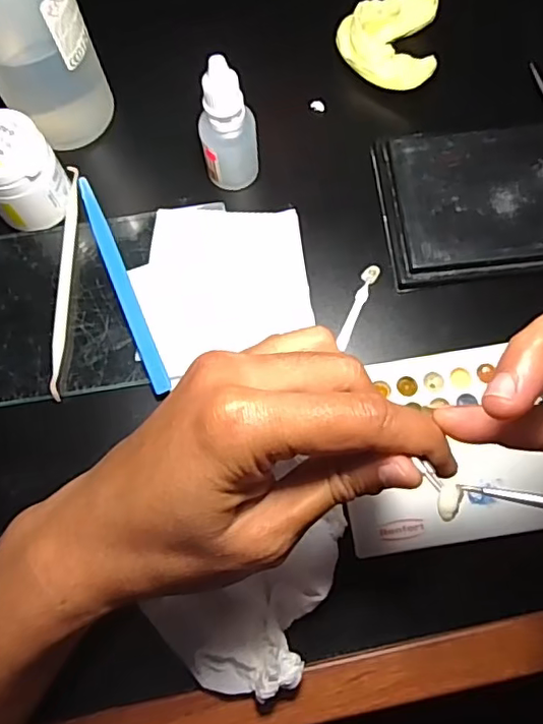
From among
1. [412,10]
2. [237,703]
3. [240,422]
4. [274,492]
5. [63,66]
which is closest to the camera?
[240,422]

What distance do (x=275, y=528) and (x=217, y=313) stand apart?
0.154 meters

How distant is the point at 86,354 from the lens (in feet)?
1.031

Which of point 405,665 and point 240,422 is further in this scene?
point 405,665

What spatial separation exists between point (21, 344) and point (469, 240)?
250mm

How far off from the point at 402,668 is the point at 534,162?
27.7 cm

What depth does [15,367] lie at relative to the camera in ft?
1.022

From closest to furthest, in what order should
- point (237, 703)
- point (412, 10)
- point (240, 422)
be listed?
point (240, 422), point (237, 703), point (412, 10)

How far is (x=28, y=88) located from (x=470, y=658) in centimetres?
36.6

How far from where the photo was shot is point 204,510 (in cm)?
18.4

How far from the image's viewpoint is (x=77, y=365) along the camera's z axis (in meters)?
0.312

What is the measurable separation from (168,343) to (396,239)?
14.0cm

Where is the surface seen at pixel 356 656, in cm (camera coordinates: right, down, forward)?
(3.9, 13.6, 26.8)

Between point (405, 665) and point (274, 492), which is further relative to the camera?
point (405, 665)

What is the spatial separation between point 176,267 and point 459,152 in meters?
0.175

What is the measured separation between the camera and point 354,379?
0.214 metres

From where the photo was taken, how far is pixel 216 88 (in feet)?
0.937

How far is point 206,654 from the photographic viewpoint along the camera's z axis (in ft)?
0.861

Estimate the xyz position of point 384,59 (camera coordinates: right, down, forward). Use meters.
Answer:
(0.069, -0.183, 0.352)

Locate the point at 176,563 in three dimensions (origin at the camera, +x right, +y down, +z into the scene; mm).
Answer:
(-32, 68, 194)

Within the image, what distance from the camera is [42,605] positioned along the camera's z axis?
194 millimetres

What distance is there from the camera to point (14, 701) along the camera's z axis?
0.211 m
